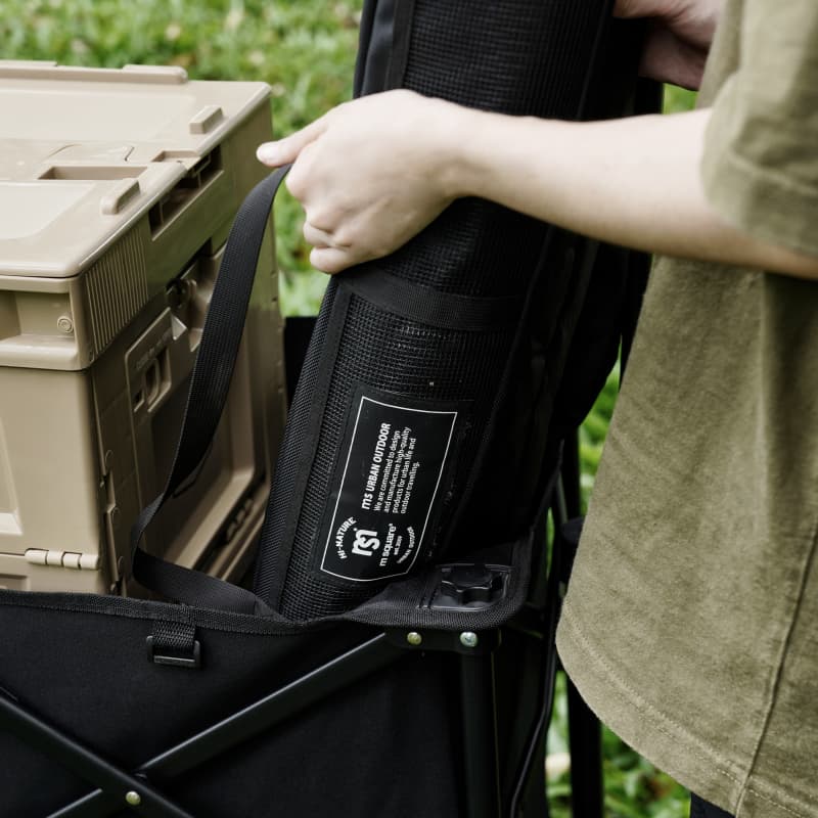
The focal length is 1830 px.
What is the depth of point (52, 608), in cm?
115.1
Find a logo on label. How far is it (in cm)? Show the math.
Location: (384, 489)
Edge pixels: (354, 581), (411, 407)
Size in pixels = sqrt((411 - 354)**2 + (581 - 407)**2) = 183 px
Physical size ~ 11.4 cm
Depth = focal length * physical size / size in pixels = 1830 * 11.4 / 183 = 114.0 cm
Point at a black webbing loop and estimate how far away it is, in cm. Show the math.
Location: (211, 407)
Edge pixels: (177, 597), (275, 171)
Size in pixels = sqrt((275 - 177)**2 + (597 - 171)**2) = 437 px
Physical size ~ 27.2 cm
Depth = focal length * physical size / size in pixels = 1830 * 27.2 / 437 = 113.9 cm
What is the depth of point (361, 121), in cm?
101.5
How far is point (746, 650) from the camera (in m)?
0.987
